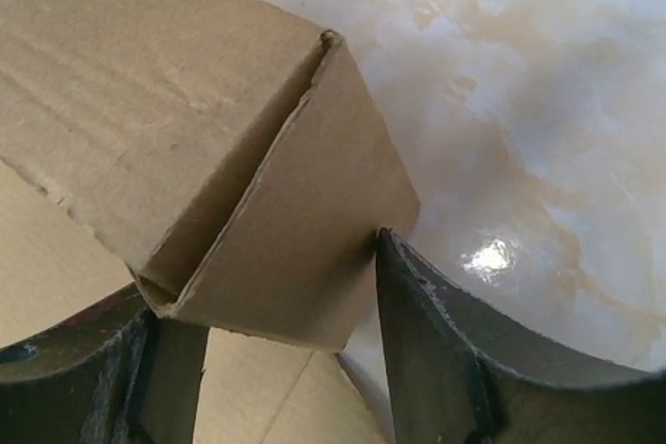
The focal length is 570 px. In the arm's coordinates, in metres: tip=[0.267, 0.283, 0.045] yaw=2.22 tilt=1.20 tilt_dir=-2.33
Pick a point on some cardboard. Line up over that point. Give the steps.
Cardboard: at (199, 135)
Where the gripper would land: (296, 247)
Error right in the image ≈ 0.012 m, ignoring height (the point only appears left of the landing spot because of the viewpoint)
Error up in the image ≈ 0.007 m
Image right, in the arm's axes = (cos(yaw), sin(yaw)) = (cos(2.22), sin(2.22)) = (-0.605, 0.797)
Image up, in the arm's axes = (-sin(yaw), cos(yaw)) = (-0.797, -0.605)
Move = error right × image right + error up × image up = 0.012 × (-0.605, 0.797) + 0.007 × (-0.797, -0.605) = (-0.013, 0.005) m
New position = tip + move = (0.267, 0.283) + (-0.013, 0.005) = (0.254, 0.288) m
Length of the move = √((-0.013)² + 0.005²) = 0.014 m
Already lined up (within 0.02 m)? 0.014 < 0.02, so yes
